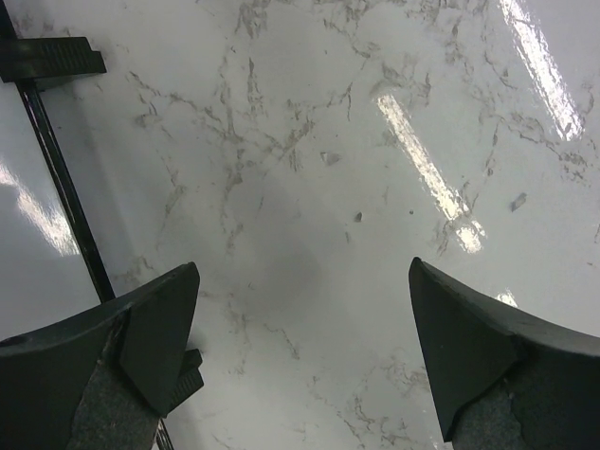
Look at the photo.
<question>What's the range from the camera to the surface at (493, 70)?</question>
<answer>Estimated at 17.8 cm.</answer>
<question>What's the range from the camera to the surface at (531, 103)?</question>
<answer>Estimated at 18.3 cm.</answer>
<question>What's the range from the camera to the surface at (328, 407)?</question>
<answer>Estimated at 21.4 cm.</answer>
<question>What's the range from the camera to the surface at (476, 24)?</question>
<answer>Estimated at 17.3 cm.</answer>
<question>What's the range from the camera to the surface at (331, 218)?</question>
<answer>Estimated at 18.9 cm.</answer>
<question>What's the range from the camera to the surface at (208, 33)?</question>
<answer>Estimated at 16.5 cm.</answer>
